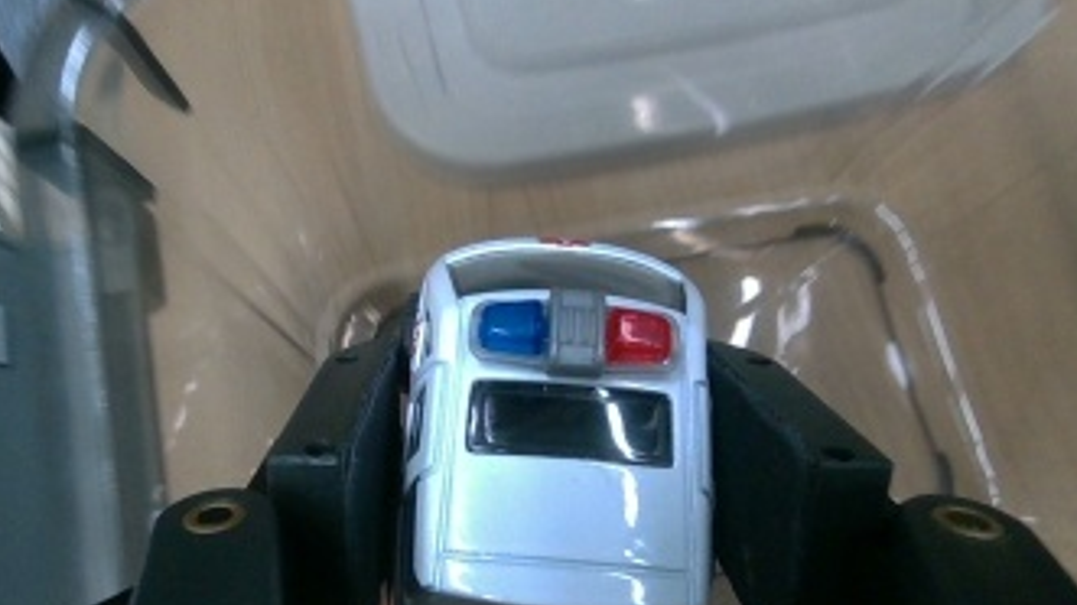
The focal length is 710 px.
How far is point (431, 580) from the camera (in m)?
0.08
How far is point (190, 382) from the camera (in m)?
0.22
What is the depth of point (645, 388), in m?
0.09
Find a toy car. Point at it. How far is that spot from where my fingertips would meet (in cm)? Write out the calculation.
Where the fingertips would meet: at (529, 404), depth ≈ 11.2 cm
Toy car: at (554, 525), depth ≈ 8.3 cm
Forward = object depth − fingertip depth = 8.3 − 11.2 = -2.9 cm
Right of the fingertips ≈ 0.1 cm
Down from the fingertips ≈ 1.3 cm
Straight-line distance = √(forward² + right² + down²) = √((-2.9)² + 0.1² + 1.3²) = 3.2 cm
